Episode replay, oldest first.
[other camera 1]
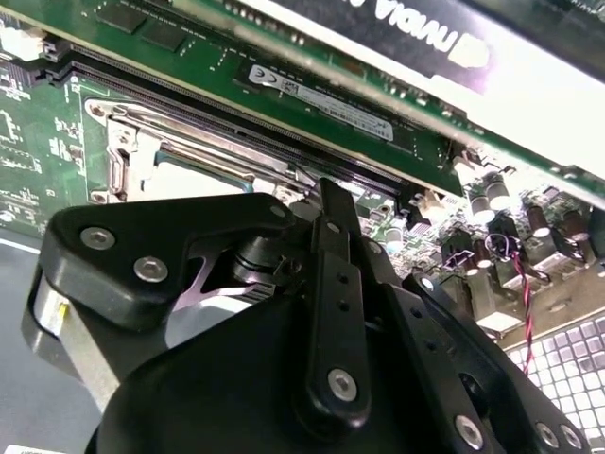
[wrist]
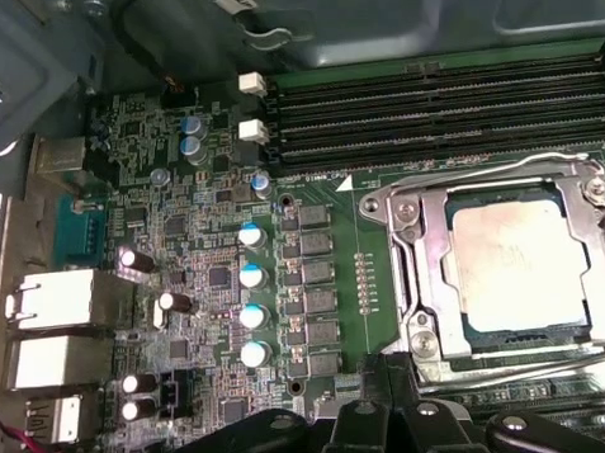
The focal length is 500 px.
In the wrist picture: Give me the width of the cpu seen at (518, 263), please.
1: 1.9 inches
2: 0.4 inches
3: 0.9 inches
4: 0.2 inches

1

